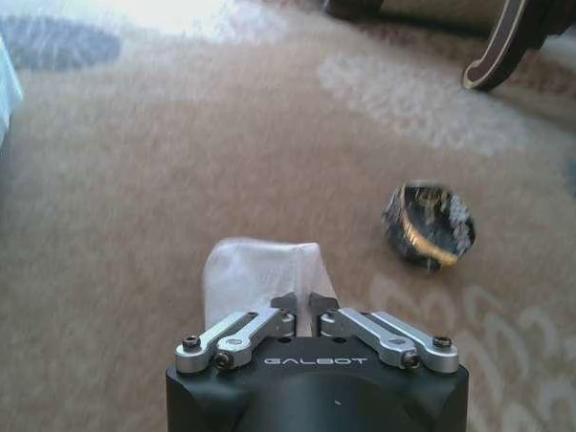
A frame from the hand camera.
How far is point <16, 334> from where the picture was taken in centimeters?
24.8 cm
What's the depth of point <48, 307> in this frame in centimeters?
26.8 cm
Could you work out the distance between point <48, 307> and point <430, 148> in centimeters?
54.6 cm
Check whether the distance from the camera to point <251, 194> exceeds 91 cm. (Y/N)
N
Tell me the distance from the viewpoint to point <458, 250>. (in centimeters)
37.0 cm
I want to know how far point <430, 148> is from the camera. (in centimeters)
59.6 cm
